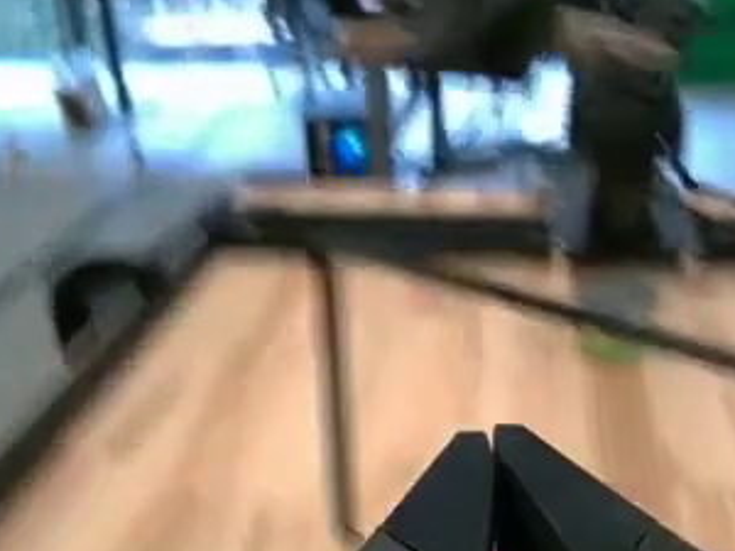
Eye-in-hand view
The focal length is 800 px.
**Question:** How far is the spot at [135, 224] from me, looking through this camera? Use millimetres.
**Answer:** 3125 millimetres.

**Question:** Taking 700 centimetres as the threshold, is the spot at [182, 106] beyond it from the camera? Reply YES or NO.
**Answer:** NO

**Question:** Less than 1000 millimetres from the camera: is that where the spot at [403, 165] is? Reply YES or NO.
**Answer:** NO

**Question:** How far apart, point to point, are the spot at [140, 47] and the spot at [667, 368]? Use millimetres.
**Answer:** They're about 4498 millimetres apart.

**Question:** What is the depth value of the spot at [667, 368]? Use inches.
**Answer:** About 20.7 inches.

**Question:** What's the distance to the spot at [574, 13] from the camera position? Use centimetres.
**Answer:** 36.2 centimetres from the camera.

